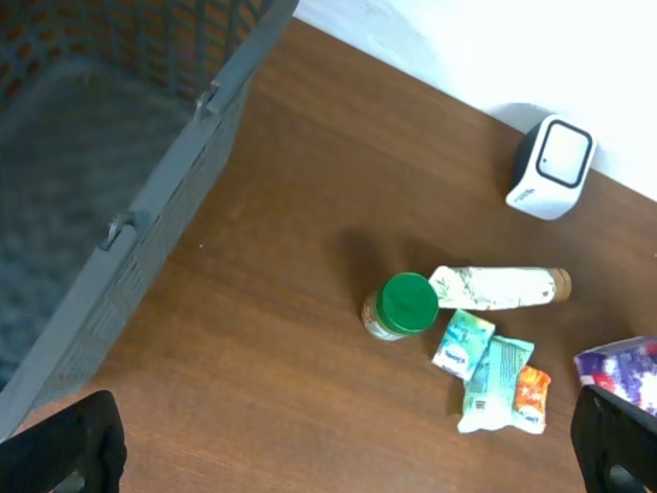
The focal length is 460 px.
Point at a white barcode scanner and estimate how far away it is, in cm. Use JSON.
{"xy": [557, 147], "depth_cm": 64.3}
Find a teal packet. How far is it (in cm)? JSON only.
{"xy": [488, 400], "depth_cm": 53.6}
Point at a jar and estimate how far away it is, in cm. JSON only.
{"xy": [400, 308], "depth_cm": 50.1}
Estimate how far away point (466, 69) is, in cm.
67.5
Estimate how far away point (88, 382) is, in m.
0.466
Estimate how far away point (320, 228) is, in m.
0.595
